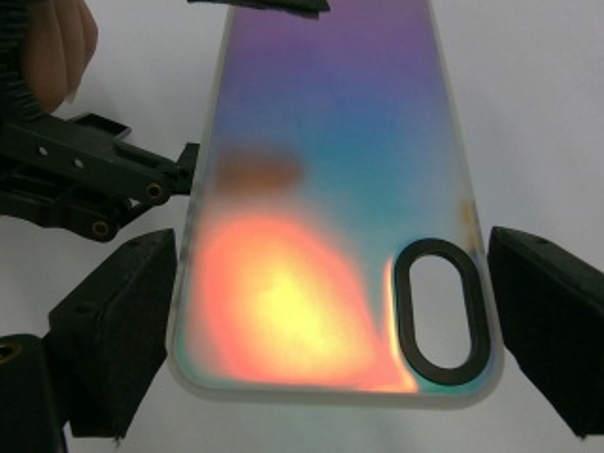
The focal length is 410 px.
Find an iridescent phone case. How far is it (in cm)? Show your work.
Pixel: (333, 197)
Edge pixels: (195, 191), (472, 202)
Apparent size = sqrt((472 - 195)**2 + (202 - 191)**2) = 277 px
Actual size ~ 6.3 cm
Depth = focal length * actual size / apparent size = 410 * 6.3 / 277 = 9.3 cm
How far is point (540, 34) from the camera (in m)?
0.268
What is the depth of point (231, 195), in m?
0.093
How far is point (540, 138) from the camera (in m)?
0.251
